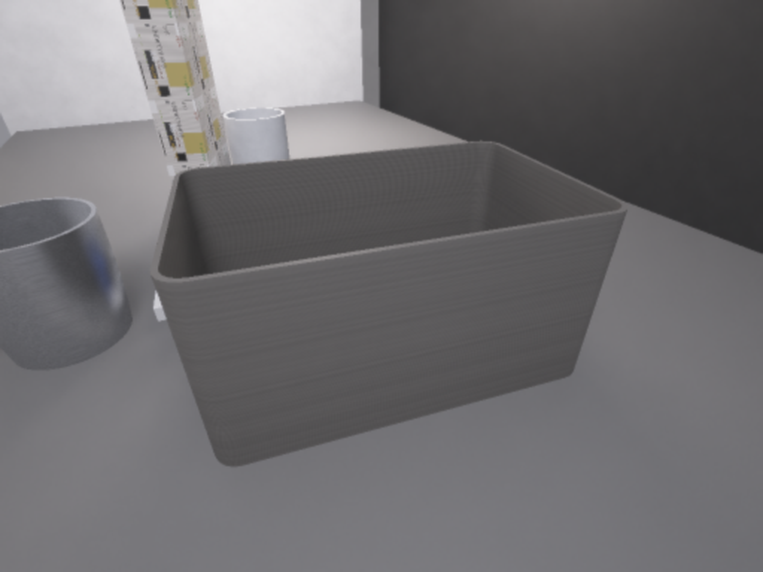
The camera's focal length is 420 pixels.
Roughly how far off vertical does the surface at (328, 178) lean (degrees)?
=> 0°
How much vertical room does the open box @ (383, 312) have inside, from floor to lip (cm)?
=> 12.5 cm
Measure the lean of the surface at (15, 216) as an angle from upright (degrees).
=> 0°
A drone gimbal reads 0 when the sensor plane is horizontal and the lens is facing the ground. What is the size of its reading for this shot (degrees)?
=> 57°
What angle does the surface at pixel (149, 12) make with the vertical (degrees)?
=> 0°
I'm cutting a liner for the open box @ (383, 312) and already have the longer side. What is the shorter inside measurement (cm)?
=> 15.8 cm
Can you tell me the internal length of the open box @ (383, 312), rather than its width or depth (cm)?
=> 25.1 cm
